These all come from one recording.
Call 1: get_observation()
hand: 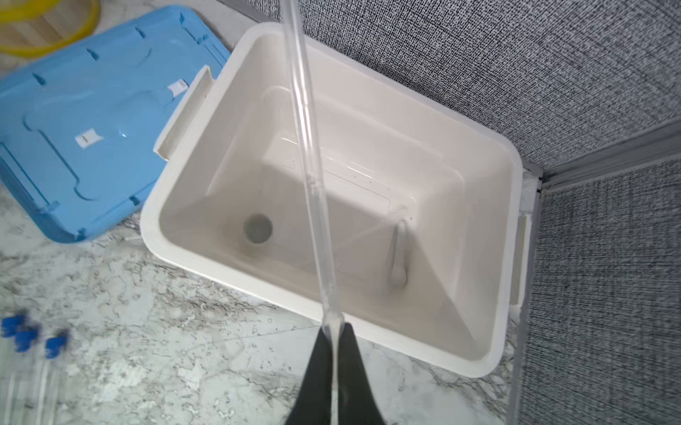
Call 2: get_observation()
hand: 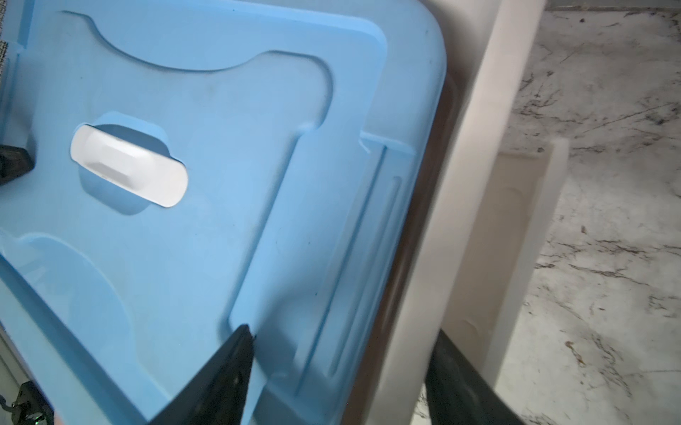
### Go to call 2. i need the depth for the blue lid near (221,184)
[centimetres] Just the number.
11.6

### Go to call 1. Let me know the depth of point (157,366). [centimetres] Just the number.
29.9

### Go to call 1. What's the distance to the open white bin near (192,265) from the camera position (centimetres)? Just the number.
17.8

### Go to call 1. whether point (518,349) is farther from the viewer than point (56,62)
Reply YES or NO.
YES

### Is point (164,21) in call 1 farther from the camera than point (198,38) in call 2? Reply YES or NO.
YES

